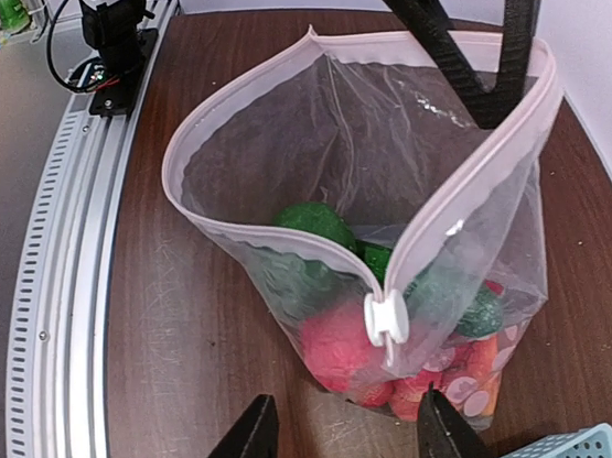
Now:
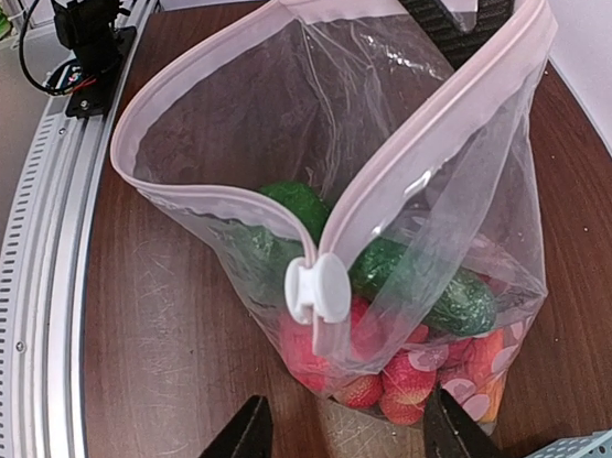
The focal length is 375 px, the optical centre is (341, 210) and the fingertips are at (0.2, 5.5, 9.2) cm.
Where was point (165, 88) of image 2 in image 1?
[207, 118]
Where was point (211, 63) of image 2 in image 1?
[248, 95]
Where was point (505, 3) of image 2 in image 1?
[521, 71]
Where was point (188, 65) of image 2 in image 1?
[227, 96]
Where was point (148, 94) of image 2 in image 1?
[191, 123]
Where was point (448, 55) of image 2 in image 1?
[469, 108]
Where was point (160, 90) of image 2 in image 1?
[202, 120]
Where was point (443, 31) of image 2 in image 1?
[468, 88]
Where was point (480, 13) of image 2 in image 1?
[499, 77]
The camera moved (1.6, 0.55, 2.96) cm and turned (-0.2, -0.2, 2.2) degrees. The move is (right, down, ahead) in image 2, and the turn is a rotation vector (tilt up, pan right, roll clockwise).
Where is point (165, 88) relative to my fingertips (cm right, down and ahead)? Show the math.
Match in image 1: (207, 118)
Lens distortion: too large to triangulate
Depth by eye ≈ 15.5 cm
Right of the camera ≈ -8.2 cm
Down from the camera ≈ -5.7 cm
From the fingertips = (right, down, depth) − fingertips = (-8.2, -5.7, 15.5) − (0.2, 5.5, 9.2) = (-8.4, -11.2, 6.3) cm
Between the fingers? no
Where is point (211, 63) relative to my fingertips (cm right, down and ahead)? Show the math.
Match in image 1: (248, 95)
Lens distortion: too large to triangulate
Depth by eye ≈ 16.1 cm
Right of the camera ≈ -6.2 cm
Down from the camera ≈ -7.0 cm
From the fingertips = (right, down, depth) − fingertips = (-6.2, -7.0, 16.1) − (0.2, 5.5, 9.2) = (-6.4, -12.5, 6.9) cm
Between the fingers? no
